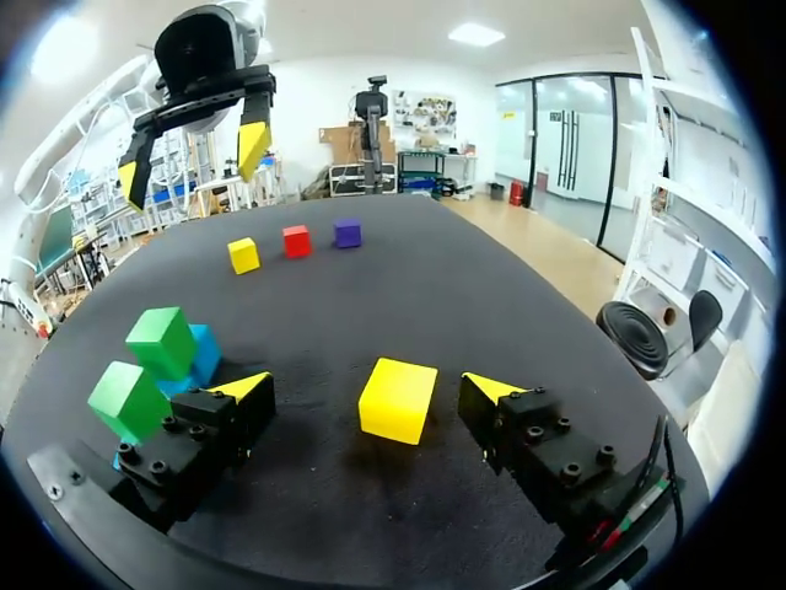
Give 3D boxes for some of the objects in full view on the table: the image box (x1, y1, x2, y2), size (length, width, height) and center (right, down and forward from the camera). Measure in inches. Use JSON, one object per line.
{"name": "yellow cube", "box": [359, 358, 437, 445], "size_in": [1.2, 1.2, 1.1], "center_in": [0.1, 2.2, 4.8]}

